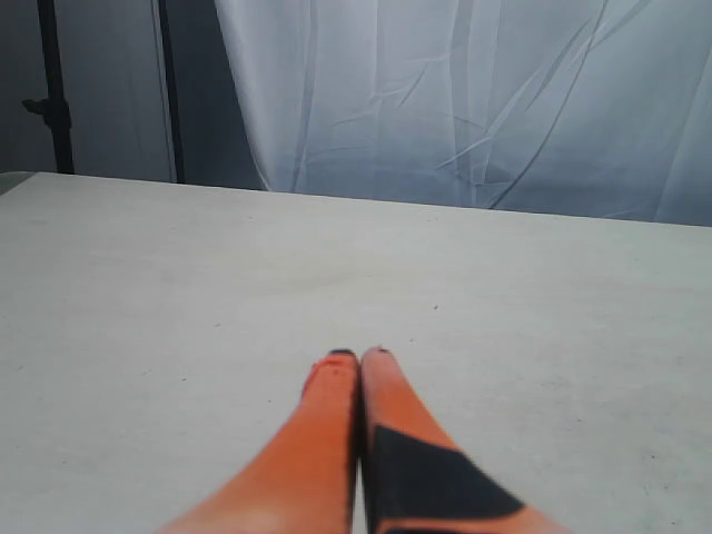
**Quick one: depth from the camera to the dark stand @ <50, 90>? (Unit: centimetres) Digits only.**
72.3

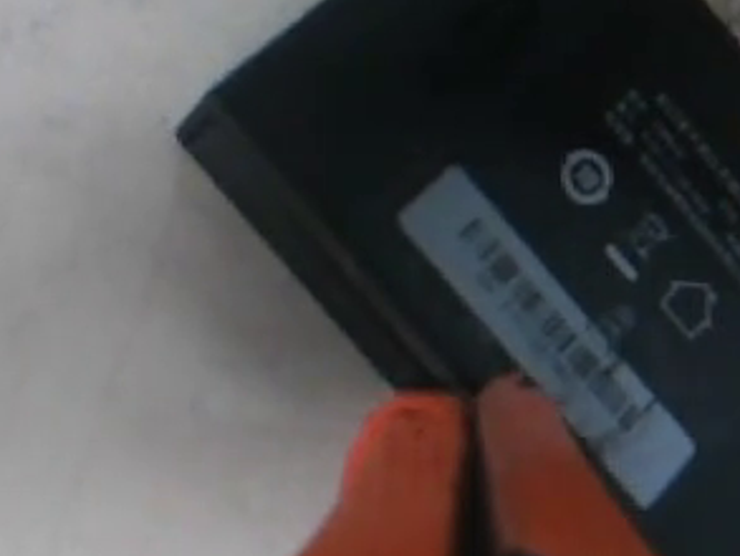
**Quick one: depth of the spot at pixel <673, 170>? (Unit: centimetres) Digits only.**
13.2

